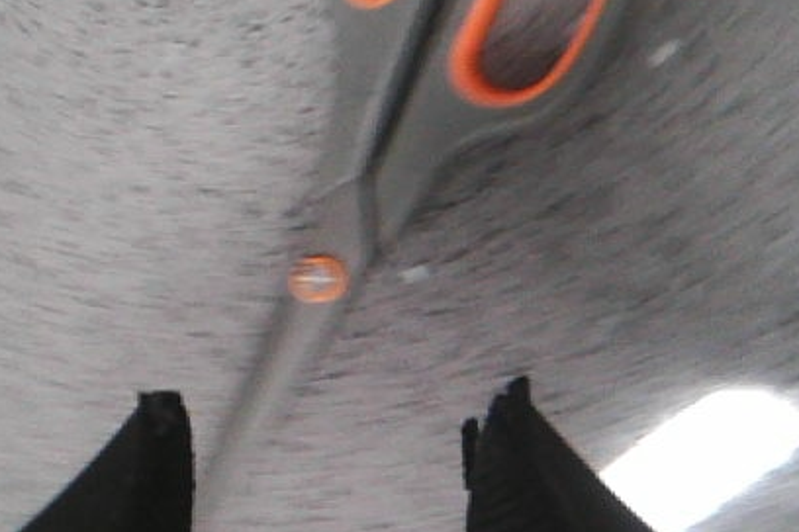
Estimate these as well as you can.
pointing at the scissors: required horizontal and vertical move right 20 millimetres; up 18 millimetres
